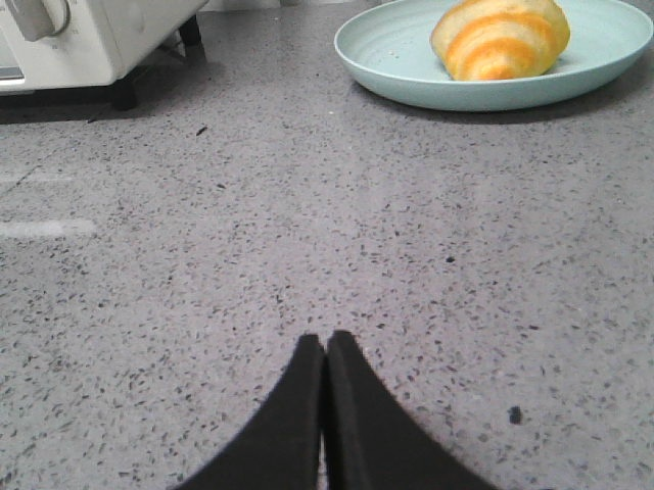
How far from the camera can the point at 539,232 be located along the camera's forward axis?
8.21 inches

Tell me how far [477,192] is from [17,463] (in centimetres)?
20.4

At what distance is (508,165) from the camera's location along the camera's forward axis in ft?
0.824

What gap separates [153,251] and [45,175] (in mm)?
120

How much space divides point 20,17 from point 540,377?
0.321 metres

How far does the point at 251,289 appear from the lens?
0.655 feet

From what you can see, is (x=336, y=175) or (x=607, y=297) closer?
(x=607, y=297)

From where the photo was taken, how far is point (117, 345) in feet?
0.603

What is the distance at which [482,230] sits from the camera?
21.4cm

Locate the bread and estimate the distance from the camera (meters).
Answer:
[501, 35], 0.293 meters

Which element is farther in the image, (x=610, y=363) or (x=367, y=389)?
(x=610, y=363)

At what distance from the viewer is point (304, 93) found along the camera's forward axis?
13.97 inches

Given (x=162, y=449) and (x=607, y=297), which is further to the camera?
(x=607, y=297)

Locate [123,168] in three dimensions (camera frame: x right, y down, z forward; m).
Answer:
(-0.121, -0.038, 0.292)

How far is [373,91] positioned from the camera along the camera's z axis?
0.320 metres

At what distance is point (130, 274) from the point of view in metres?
0.216

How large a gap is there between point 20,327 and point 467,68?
0.861 feet

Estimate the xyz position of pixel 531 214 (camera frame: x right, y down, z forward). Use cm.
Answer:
(8.7, -0.9, 21.8)

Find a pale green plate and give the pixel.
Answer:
(409, 71)
